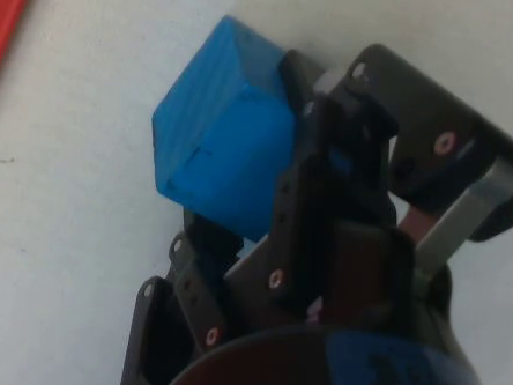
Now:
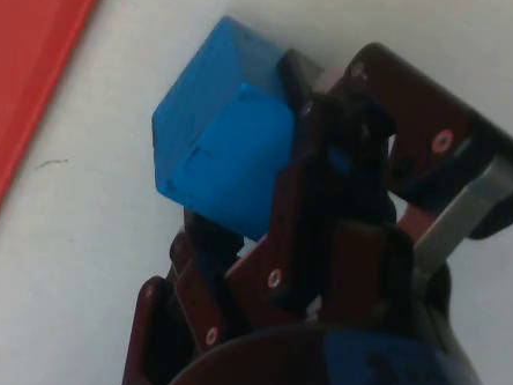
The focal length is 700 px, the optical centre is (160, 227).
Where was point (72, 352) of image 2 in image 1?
[29, 372]
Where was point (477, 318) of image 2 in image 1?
[467, 316]
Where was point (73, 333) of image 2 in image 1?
[29, 352]
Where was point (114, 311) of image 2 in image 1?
[75, 326]
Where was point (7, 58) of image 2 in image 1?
out of view
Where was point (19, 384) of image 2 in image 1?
out of view
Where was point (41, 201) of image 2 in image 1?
out of view
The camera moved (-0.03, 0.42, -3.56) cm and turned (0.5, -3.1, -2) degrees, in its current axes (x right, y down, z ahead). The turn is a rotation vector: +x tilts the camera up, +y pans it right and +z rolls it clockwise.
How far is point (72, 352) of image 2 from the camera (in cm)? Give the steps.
Same point in image 1: (29, 372)
Lens distortion: small
With the camera's turn undone = (29, 372) rotated by (-0.5, 3.1, 2) degrees = (63, 373)
Shift in y = 373 − 352 = 21 px
Pixels from centre = 373 − 227 = 146 px
Depth = (focal length × move down − pixels from centre × move ahead) ÷ shift = (700 × 0.42 − 146 × (-3.56)) ÷ 21 = (294 − (-519.76)) ÷ 21 = 813.76 ÷ 21 = 38.8 cm
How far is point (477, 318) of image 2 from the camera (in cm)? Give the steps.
Same point in image 1: (467, 316)
Lens distortion: small
With the camera's turn undone = (467, 316) rotated by (-0.5, 3.1, 2) degrees = (510, 336)
Shift in x = 510 − 477 = 33 px
Pixels from centre = 510 − 160 = 350 px
Depth = (focal length × move right − pixels from centre × move ahead) ÷ shift = (700 × (-0.03) − 350 × (-3.56)) ÷ 33 = (-21 − (-1246)) ÷ 33 = 1225 ÷ 33 = 37.1 cm
